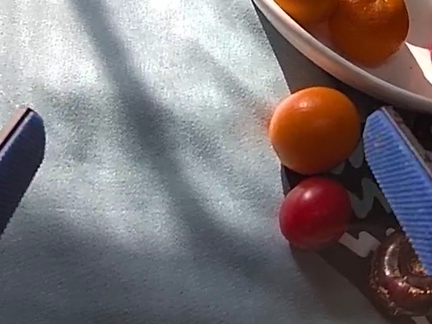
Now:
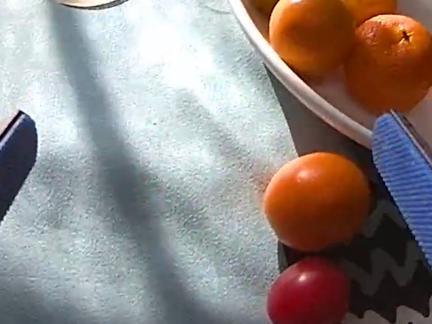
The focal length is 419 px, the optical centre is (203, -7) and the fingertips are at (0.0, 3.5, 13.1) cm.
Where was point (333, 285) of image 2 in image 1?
[333, 200]
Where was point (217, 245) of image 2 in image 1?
[229, 172]
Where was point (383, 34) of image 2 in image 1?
out of view
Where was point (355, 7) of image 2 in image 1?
out of view
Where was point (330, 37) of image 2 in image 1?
out of view
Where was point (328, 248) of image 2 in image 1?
[325, 171]
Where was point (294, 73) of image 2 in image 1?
[292, 21]
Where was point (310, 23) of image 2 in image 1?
out of view
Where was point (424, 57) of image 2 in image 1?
[396, 14]
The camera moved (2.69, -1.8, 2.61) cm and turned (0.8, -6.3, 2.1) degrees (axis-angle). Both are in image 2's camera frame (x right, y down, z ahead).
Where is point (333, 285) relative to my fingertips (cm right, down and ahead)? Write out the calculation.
Match in image 1: (333, 200)
Lens distortion: too large to triangulate
Depth by eye ~ 11.0 cm
Right of the camera ~ 4.4 cm
Down from the camera ~ 9.8 cm
From the fingertips = (right, down, depth) - fingertips = (4.4, 9.8, 11.0) - (0.0, 3.5, 13.1) = (4.4, 6.3, -2.1) cm
Between the fingers? no
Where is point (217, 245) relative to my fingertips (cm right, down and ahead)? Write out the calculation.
Match in image 1: (229, 172)
Lens distortion: large, but it has little effect on this depth
With the camera's turn undone = (229, 172) rotated by (-0.8, 6.3, -2.1) degrees = (283, 180)
Disparity in x = 283 - 217 = 66 px
Pixels from centre = 283 - 203 = 80 px
Depth = (focal length * move right - pixels from centre * move ahead) / disparity = (419 * 2.69 - 80 * 2.61) / 66 = (1127.11 - 208.8) / 66 = 918.31 / 66 = 13.9 cm
Right of the camera ~ 0.6 cm
Down from the camera ~ 9.6 cm
From the fingertips = (right, down, depth) - fingertips = (0.6, 9.6, 13.9) - (0.0, 3.5, 13.1) = (0.6, 6.1, 0.8) cm
Between the fingers? no
